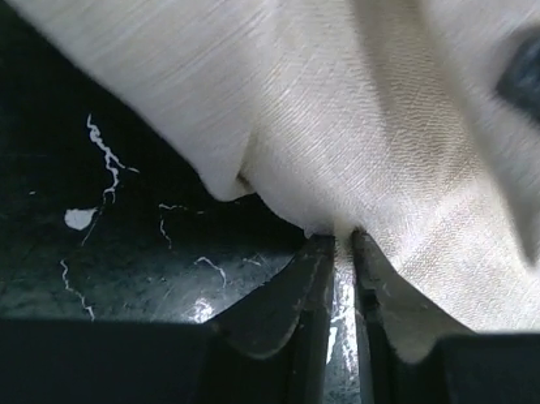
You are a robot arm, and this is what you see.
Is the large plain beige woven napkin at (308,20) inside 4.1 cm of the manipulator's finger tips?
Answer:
No
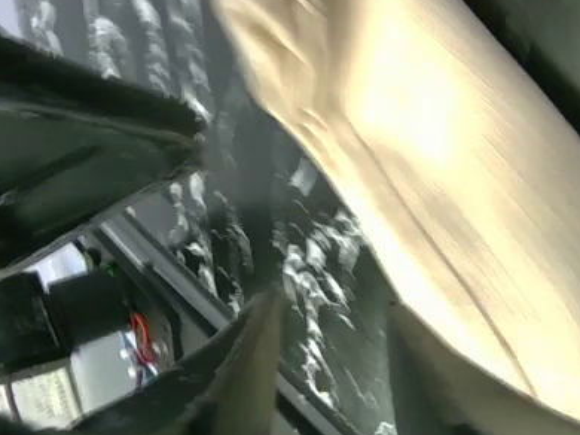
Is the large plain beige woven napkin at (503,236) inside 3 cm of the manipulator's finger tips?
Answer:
No
